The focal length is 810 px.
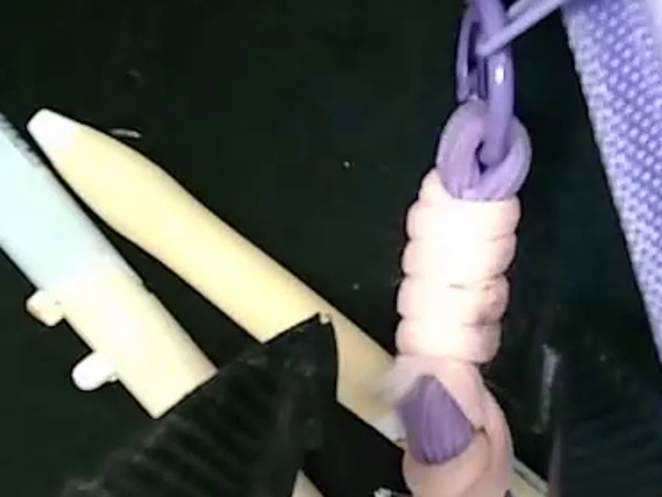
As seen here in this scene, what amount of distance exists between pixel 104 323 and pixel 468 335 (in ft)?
0.185

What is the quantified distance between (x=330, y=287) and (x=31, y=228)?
0.152ft

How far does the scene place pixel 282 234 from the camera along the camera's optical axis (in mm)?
129

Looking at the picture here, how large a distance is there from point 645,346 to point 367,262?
0.048 meters

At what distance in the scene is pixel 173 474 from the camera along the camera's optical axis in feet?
0.322

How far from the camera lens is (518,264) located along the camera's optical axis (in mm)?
128

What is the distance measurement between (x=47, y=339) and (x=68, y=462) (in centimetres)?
2.4

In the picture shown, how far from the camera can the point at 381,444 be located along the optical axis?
141 millimetres

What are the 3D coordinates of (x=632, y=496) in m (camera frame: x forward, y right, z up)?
(0.090, 0.034, -0.028)

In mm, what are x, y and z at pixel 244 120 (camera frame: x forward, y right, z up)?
(123, -13, 20)

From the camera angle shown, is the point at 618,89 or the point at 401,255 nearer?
the point at 618,89

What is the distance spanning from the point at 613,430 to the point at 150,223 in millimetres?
72

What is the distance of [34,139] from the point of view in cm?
12.6

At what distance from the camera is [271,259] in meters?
0.129

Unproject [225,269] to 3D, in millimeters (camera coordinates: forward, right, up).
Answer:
(125, -16, -3)

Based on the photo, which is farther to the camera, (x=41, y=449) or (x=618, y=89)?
(x=41, y=449)

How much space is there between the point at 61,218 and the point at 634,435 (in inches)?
3.43

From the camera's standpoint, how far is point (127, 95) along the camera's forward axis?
0.124m

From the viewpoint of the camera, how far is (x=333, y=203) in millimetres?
127

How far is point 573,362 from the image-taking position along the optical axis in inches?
4.51
